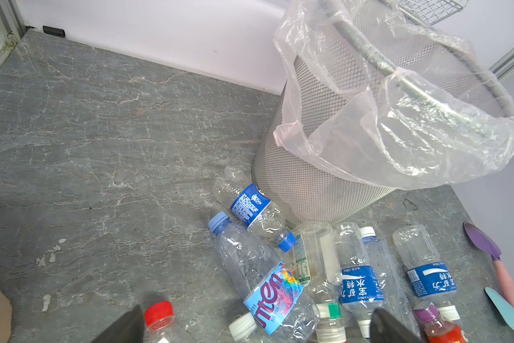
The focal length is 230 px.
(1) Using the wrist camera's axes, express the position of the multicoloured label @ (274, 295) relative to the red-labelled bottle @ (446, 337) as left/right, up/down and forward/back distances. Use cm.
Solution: Left 28.5 cm, up 9.1 cm, back 6.8 cm
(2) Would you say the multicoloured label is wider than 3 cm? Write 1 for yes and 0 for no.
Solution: 1
